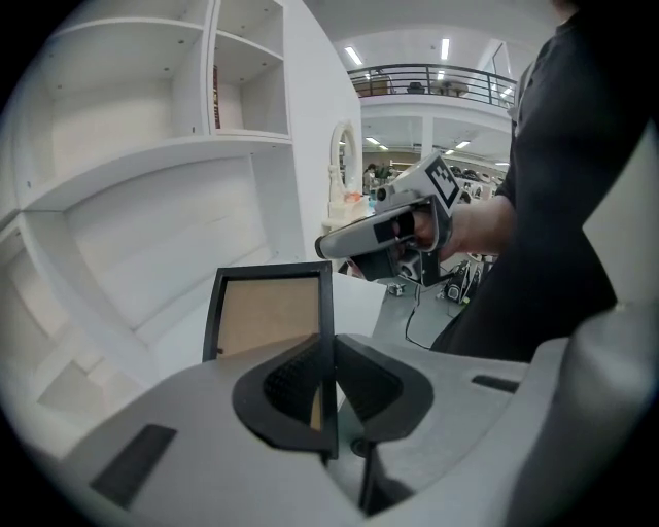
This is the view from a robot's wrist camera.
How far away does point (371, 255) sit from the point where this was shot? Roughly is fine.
Its depth is about 8 inches.
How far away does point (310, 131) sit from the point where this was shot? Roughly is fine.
Its depth is about 33 inches.
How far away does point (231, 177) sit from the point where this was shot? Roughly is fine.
Its depth is about 21 inches.
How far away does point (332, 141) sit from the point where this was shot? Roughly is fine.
Its depth is about 43 inches.
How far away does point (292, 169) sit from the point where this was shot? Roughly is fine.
Its depth is about 20 inches.
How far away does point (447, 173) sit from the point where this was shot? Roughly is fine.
Its depth is about 6 inches.
